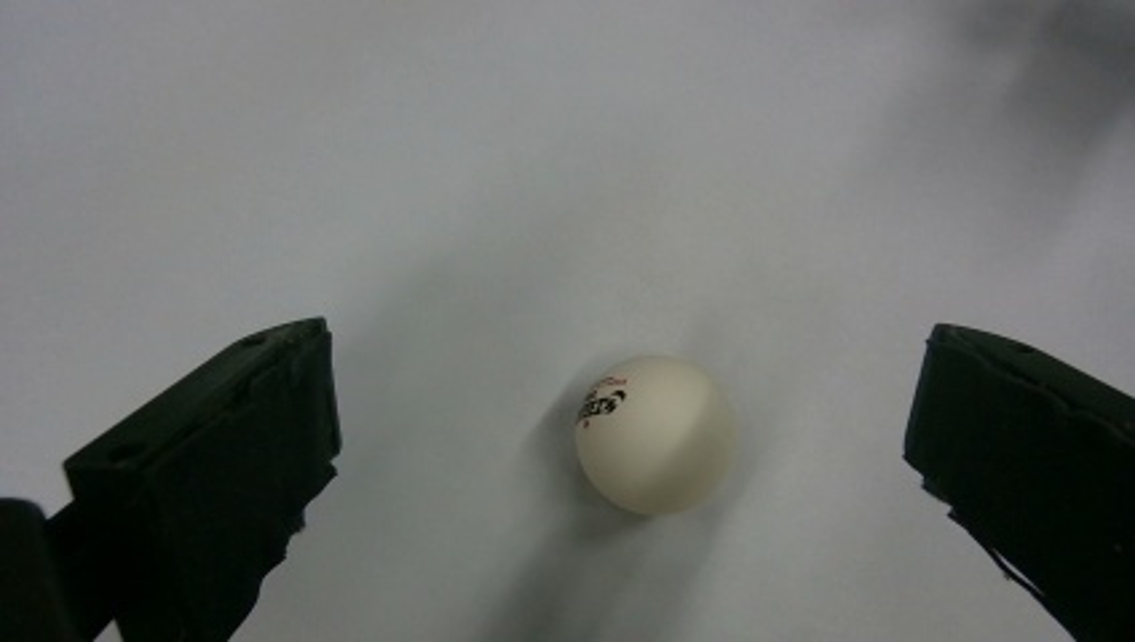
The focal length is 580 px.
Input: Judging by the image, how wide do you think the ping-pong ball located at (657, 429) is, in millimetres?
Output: 38 mm.
